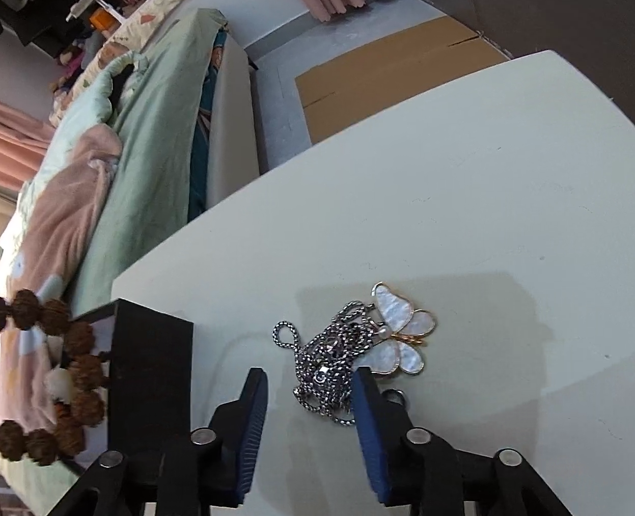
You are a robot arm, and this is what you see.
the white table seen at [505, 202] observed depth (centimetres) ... 12.5
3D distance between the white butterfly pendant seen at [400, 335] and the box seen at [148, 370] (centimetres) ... 13.8
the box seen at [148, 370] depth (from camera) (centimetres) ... 15.3
